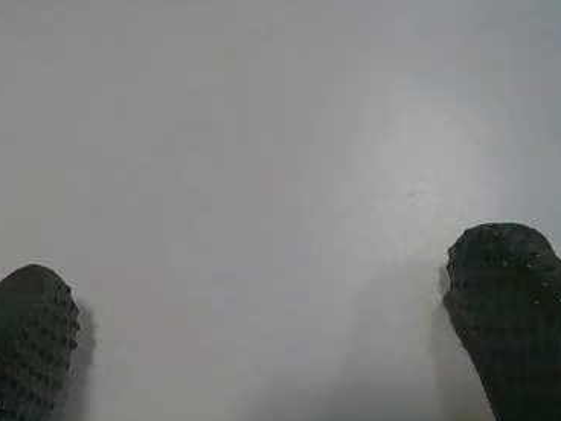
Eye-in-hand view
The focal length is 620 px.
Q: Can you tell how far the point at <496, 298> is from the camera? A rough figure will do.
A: 8 cm.
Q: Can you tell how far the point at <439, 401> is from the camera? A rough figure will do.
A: 10 cm.
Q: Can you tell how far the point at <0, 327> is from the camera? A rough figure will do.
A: 7 cm.
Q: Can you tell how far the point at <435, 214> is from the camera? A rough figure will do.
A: 12 cm.
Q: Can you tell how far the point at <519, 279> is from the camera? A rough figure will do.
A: 8 cm.
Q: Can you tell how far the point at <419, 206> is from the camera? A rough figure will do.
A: 13 cm.
